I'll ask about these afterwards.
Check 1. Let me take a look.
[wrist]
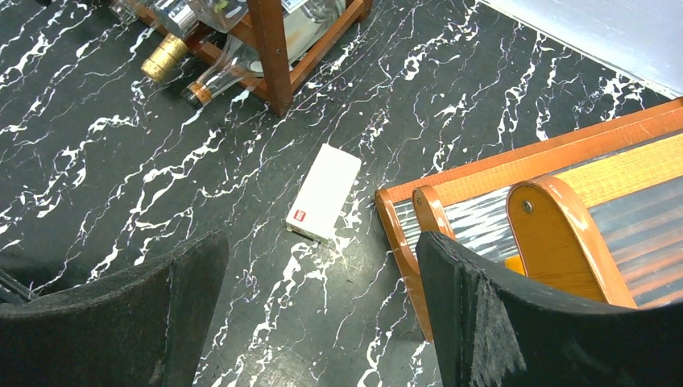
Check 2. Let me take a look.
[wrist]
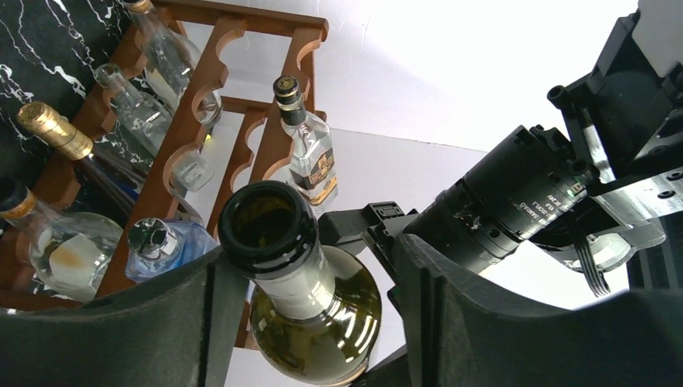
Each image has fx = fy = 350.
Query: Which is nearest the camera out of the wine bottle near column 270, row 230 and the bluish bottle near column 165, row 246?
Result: wine bottle
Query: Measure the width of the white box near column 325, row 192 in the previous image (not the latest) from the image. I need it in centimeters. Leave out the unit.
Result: 5.6
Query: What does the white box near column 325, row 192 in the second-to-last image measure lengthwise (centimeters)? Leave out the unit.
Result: 11.5
